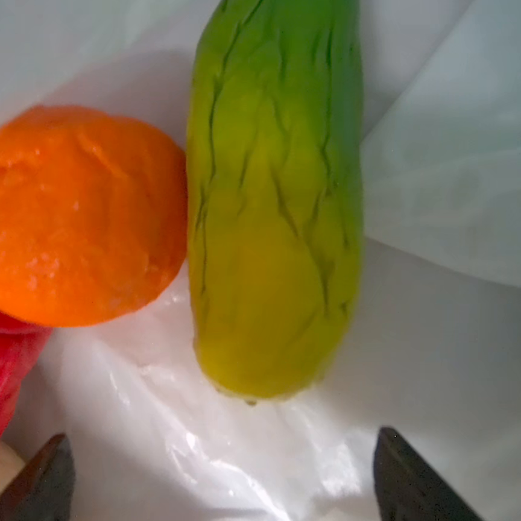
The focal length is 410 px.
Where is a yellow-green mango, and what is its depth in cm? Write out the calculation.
Pixel: (274, 167)
Edges: (187, 161), (360, 161)
Size in the image = 360 - 187 = 173 px
Actual size ≈ 4.4 cm
Distance from the camera = focal length * actual size / size in the image = 410 * 4.4 / 173 = 10.4 cm
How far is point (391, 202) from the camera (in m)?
0.132
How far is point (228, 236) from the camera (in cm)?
9.9
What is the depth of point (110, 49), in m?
0.165
